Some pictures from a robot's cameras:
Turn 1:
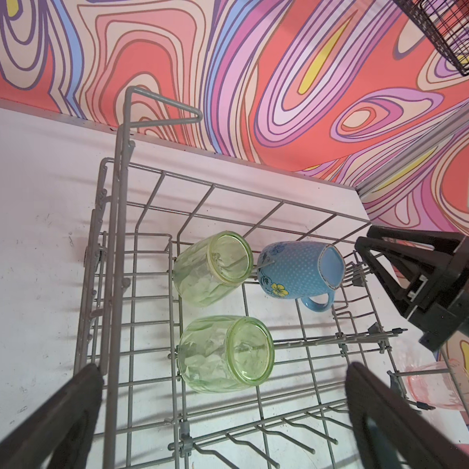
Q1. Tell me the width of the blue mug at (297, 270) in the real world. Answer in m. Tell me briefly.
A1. Just about 0.080 metres.

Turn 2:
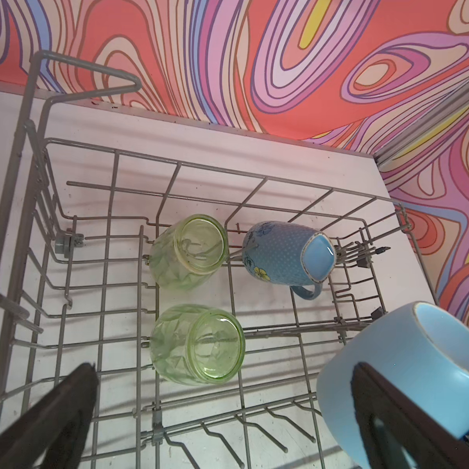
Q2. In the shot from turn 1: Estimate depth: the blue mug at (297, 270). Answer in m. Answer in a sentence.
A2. It's about 0.342 metres away.

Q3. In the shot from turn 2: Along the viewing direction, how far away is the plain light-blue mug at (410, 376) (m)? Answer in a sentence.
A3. Its depth is about 0.163 metres.

